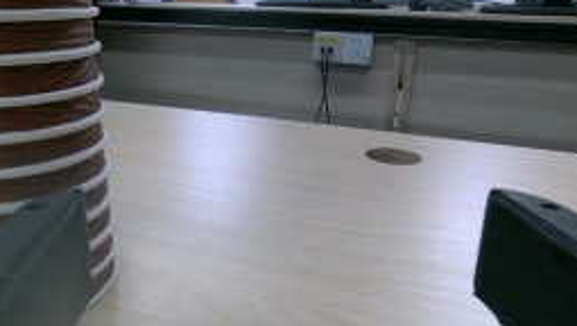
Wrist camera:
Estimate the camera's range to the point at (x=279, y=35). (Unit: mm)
The depth is 1502 mm.
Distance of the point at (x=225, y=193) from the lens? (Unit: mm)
Approximately 352 mm.
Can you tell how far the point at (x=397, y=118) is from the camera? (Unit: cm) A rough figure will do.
The camera is 147 cm from the point at (x=397, y=118).
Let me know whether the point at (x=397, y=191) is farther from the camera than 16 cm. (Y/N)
Y
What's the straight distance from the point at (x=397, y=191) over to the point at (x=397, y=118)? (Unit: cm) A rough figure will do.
It comes to 113 cm.
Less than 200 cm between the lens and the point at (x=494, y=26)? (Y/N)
Y
